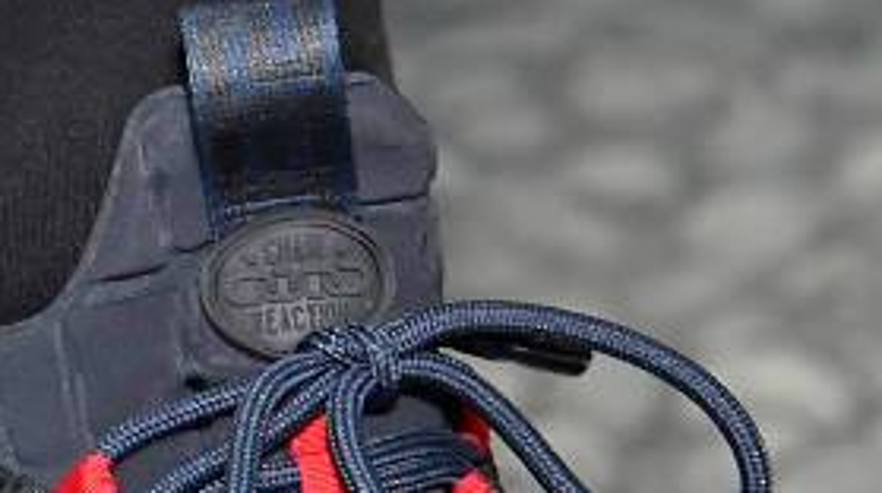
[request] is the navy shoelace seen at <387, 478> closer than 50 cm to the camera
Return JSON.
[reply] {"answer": false}
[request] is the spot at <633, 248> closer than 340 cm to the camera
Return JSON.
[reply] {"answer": true}
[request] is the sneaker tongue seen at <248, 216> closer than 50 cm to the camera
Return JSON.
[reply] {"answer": false}
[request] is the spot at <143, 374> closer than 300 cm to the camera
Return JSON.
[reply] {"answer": true}
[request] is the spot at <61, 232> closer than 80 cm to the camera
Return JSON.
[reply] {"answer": false}
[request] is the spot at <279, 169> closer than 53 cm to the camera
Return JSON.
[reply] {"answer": false}
